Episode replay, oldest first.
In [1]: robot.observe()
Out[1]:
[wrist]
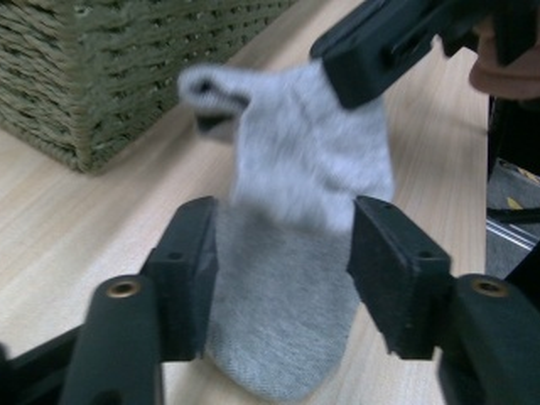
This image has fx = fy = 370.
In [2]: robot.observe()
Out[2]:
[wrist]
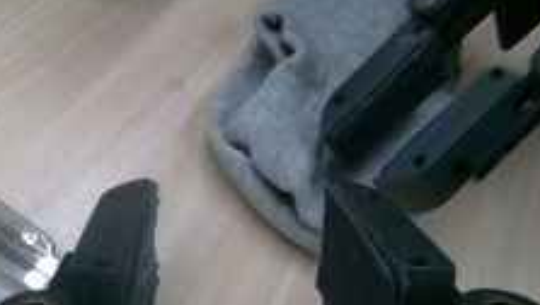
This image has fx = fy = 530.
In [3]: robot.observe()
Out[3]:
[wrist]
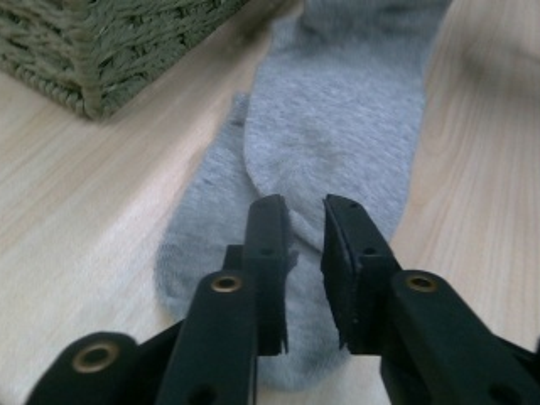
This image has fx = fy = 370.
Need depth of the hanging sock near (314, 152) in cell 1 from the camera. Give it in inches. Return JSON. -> {"estimate_in": 5.0}
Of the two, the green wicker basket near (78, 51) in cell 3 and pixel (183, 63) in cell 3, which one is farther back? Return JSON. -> {"estimate": "pixel (183, 63) in cell 3"}
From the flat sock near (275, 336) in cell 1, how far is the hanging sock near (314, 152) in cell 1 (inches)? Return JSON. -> {"estimate_in": 2.9}
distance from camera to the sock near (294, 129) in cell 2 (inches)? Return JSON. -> {"estimate_in": 6.5}
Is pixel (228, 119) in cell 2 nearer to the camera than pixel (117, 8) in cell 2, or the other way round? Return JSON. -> {"estimate": "pixel (228, 119) in cell 2"}
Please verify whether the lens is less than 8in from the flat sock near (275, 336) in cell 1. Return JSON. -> {"estimate": true}
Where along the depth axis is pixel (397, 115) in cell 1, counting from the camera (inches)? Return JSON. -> {"estimate_in": 11.1}
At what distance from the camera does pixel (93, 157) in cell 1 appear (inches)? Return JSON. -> {"estimate_in": 6.4}
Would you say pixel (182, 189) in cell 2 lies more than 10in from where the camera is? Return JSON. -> {"estimate": false}
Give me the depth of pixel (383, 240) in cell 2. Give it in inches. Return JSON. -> {"estimate_in": 3.2}
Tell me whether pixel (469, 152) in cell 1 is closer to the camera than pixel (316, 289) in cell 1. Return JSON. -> {"estimate": false}
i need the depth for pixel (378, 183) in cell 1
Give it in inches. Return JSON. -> {"estimate_in": 5.2}
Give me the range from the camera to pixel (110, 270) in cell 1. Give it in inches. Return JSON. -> {"estimate_in": 5.7}
